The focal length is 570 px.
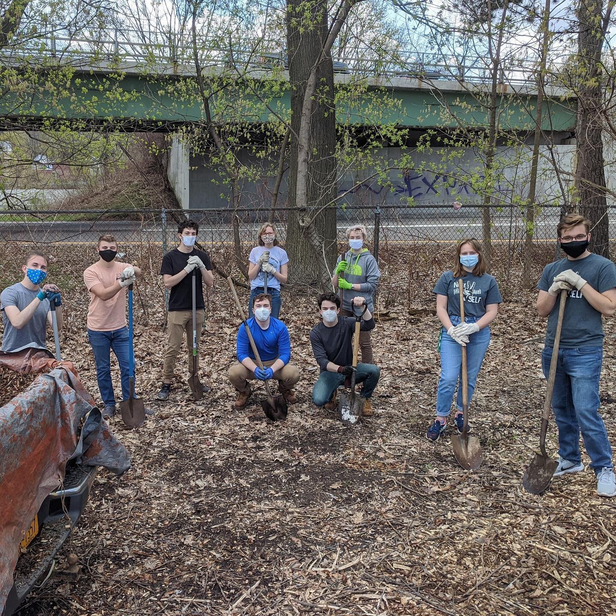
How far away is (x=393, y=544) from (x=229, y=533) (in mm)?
1039

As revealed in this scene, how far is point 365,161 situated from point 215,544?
7447mm

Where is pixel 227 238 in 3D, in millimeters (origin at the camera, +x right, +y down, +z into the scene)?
(-1267, -1099, 8984)

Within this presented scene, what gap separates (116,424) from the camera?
5.33m

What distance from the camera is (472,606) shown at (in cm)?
295

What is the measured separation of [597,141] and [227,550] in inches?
351

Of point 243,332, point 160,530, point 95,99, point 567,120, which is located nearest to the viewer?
point 160,530

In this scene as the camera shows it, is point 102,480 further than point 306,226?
No

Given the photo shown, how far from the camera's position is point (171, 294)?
5992 mm

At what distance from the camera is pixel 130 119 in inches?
456

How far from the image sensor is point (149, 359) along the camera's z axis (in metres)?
7.36

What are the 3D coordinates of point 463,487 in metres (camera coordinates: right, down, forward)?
(1.13, 1.31, 4.18)

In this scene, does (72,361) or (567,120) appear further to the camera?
(567,120)

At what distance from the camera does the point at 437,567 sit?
3.29 meters

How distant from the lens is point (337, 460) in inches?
183

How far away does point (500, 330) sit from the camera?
8516 millimetres

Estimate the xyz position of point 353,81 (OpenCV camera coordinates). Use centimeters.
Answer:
(78, -387, 976)

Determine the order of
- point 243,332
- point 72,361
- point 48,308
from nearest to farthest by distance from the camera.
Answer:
point 48,308
point 243,332
point 72,361

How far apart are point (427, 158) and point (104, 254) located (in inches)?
794

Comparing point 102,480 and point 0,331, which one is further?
point 0,331

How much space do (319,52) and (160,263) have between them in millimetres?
4394

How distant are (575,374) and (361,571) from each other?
6.50ft

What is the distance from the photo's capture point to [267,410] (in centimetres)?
538
